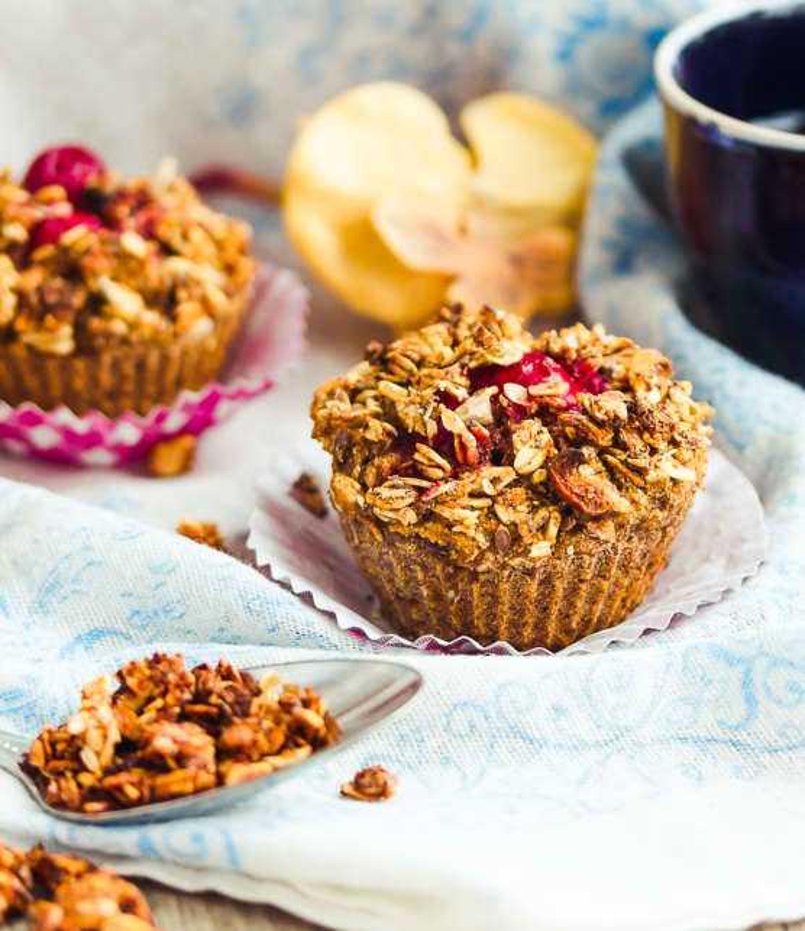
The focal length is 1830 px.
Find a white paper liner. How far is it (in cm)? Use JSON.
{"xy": [352, 603], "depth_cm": 35.0}
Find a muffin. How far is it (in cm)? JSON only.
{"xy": [511, 477], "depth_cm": 31.7}
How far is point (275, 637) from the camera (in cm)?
32.7
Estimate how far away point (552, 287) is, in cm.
43.8
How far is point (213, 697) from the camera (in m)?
0.294
